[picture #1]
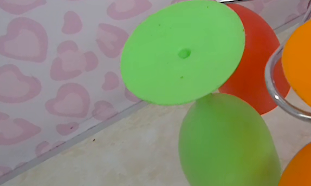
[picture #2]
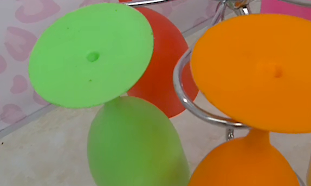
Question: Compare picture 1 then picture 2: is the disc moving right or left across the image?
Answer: left

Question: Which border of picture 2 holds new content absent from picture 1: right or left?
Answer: right

